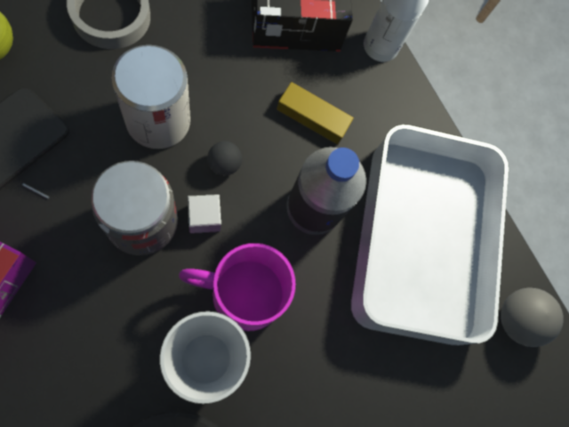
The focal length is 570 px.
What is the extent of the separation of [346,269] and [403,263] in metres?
0.069

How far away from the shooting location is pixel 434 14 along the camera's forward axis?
170.0 centimetres

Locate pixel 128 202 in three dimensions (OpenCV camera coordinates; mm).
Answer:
(-149, -11, 555)

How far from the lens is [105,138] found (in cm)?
67.4

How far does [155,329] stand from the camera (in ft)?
2.051

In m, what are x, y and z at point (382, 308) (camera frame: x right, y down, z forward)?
(0.114, 0.109, 0.660)

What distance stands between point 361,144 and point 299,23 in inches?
6.42

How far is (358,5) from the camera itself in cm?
76.7

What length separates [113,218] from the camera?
0.549 metres

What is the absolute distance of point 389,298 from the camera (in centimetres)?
66.4

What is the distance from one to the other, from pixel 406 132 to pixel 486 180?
127mm

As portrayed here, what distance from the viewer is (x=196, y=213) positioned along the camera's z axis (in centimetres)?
62.9

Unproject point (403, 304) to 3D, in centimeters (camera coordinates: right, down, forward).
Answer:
(13.8, 10.6, 66.4)

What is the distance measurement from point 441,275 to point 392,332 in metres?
0.095

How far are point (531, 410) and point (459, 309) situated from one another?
140 mm

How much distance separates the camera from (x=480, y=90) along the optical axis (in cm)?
165.2

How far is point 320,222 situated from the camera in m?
0.622

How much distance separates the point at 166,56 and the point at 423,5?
29.3 centimetres
